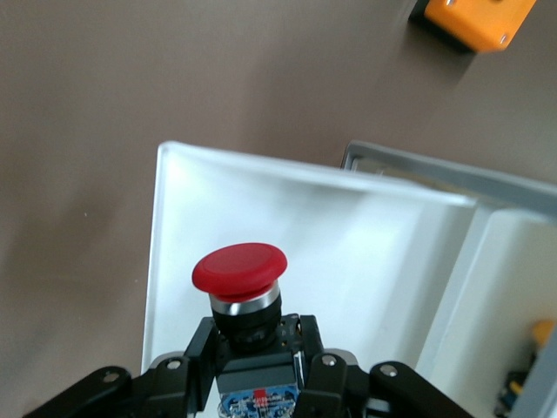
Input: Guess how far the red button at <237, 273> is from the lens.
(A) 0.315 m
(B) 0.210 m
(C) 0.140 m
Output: (C) 0.140 m
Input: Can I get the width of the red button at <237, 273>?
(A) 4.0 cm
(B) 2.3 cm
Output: (A) 4.0 cm
